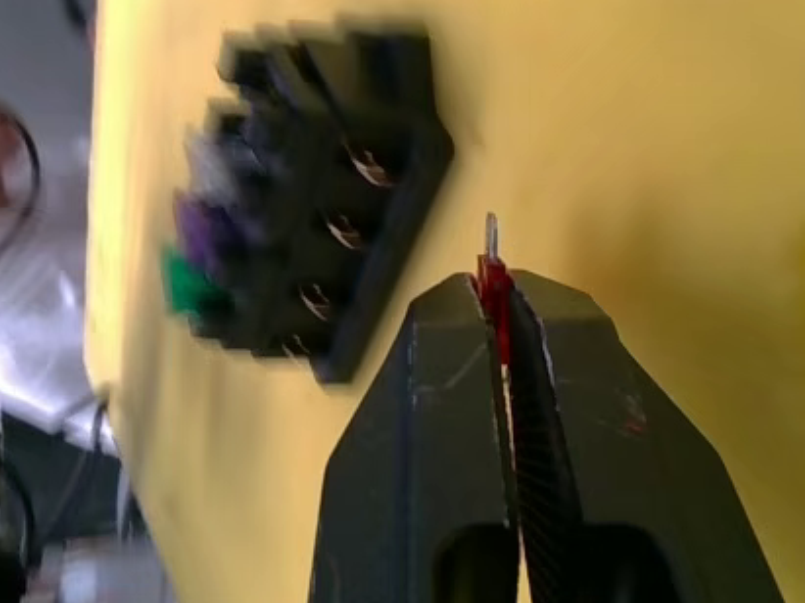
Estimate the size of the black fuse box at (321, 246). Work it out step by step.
Real span ≈ 7.6 cm
Edges: (313, 367), (336, 29)
Apparent span = √((336 − 313)² + (367 − 29)²) = 339 px
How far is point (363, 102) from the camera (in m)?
0.15
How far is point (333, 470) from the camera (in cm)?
6.7
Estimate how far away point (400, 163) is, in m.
0.15
